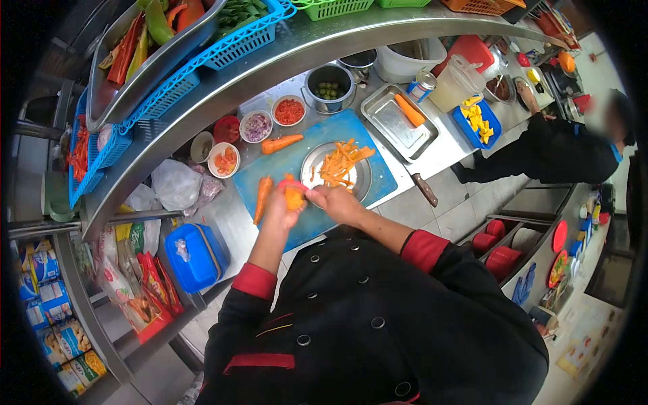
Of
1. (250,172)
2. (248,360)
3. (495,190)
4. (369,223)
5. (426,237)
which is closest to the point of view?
(248,360)

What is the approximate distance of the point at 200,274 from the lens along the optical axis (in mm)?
566

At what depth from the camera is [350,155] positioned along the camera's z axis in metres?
0.601

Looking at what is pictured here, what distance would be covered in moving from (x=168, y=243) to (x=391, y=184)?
2.495 feet

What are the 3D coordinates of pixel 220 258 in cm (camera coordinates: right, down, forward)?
(-34.2, 17.7, 59.1)

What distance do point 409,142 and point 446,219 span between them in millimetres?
1167

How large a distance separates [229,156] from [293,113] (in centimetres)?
24.1

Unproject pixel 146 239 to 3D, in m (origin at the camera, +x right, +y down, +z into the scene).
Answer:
(-0.571, 0.116, 0.468)

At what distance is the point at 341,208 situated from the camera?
45.9 centimetres

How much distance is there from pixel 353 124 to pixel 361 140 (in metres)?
0.057

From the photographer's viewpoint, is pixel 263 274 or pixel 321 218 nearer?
pixel 263 274

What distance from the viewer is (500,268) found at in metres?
0.835

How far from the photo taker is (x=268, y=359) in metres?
0.186

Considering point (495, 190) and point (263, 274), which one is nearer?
point (263, 274)

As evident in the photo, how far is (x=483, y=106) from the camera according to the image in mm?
586

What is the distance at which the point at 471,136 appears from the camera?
1.982ft

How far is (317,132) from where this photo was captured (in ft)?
1.995

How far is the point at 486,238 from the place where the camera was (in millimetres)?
1280

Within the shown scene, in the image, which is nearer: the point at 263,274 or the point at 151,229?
the point at 263,274

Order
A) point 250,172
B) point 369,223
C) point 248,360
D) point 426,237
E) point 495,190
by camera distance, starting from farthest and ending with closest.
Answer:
point 495,190
point 250,172
point 369,223
point 426,237
point 248,360

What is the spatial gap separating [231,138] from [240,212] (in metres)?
0.249

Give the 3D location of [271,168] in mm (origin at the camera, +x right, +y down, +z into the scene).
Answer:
(-169, -108, 621)

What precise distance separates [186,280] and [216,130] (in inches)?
20.76
